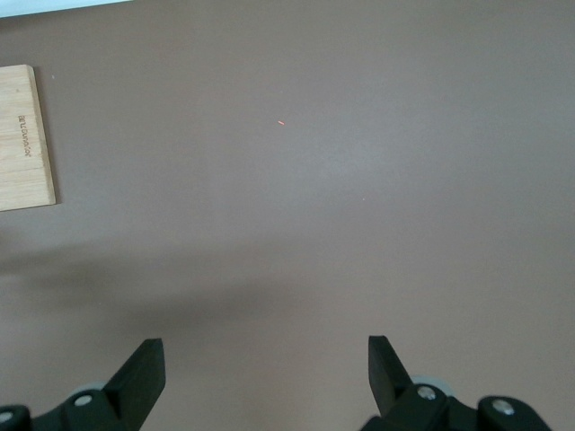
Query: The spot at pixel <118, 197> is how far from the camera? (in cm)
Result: Estimated at 60.9 centimeters.
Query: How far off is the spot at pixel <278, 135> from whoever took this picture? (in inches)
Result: Depth: 23.7 inches.
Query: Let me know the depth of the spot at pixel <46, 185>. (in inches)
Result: Somewhere near 23.5 inches.
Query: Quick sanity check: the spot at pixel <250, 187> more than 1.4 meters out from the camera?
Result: no
